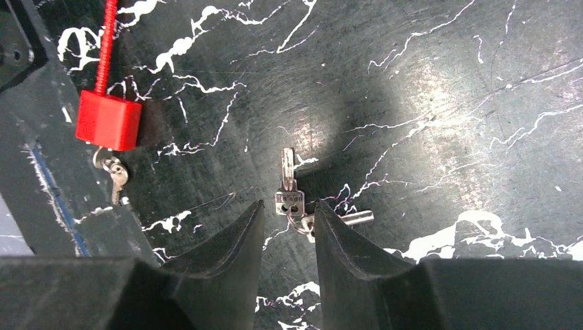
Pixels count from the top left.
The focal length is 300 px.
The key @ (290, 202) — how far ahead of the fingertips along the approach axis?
0.016m

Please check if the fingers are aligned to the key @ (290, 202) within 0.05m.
Yes

